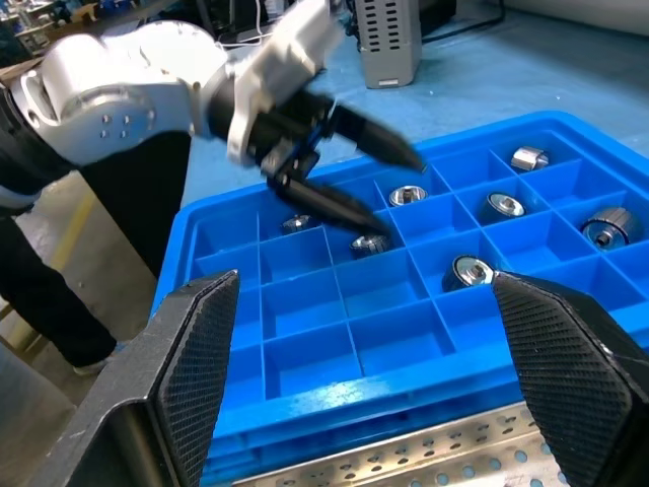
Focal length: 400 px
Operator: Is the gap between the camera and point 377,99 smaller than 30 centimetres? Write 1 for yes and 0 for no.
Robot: 0
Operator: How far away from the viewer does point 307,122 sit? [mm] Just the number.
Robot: 239
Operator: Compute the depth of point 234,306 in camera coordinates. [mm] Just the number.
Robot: 102
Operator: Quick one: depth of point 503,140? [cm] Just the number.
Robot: 34.1
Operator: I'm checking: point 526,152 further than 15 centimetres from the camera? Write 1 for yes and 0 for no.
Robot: 1
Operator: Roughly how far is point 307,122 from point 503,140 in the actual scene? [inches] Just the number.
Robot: 7.7
